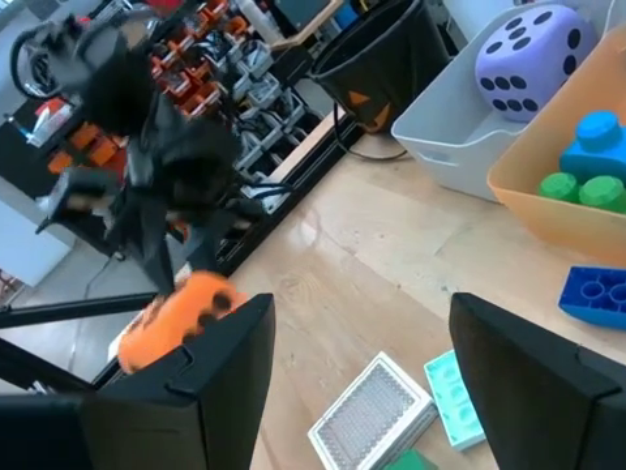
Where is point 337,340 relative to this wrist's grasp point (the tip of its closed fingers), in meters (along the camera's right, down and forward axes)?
(0.011, 0.085, 0.306)

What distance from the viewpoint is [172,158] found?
349mm

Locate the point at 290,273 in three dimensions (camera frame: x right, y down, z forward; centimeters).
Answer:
(-3.0, 5.0, 55.1)

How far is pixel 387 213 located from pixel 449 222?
0.092 meters

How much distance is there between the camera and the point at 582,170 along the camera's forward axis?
314 mm

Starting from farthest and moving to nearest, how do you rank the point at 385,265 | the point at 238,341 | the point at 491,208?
the point at 385,265 > the point at 491,208 > the point at 238,341

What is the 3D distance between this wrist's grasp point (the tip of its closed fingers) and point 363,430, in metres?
0.235

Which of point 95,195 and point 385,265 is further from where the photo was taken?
point 385,265

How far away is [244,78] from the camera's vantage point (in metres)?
2.101

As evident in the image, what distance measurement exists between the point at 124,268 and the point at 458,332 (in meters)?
4.017

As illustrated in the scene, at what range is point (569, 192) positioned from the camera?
299 millimetres

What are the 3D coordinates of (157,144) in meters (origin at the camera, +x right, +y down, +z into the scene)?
(-0.132, -0.076, 0.357)

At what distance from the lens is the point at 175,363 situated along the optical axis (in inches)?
2.67

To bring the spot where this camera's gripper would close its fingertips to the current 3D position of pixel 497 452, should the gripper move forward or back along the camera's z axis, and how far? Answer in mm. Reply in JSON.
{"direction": "back", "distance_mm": 26}

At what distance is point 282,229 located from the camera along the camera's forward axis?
0.650m

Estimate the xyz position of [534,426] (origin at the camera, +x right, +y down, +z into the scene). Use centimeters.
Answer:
(3.8, 3.3, 7.0)

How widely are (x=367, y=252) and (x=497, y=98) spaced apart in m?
0.211

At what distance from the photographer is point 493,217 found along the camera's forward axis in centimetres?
38.4

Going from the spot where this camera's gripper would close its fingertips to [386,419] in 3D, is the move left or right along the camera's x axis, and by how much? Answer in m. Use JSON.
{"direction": "right", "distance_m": 0.040}

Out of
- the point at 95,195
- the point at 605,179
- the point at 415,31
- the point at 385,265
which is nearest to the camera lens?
the point at 605,179

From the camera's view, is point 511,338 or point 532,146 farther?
point 532,146

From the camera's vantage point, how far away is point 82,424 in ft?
0.116

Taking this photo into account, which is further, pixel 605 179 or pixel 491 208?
pixel 491 208

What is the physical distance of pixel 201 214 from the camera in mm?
387

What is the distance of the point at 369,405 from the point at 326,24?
2277 mm

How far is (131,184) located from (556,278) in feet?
1.096

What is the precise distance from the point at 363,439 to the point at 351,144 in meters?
0.474
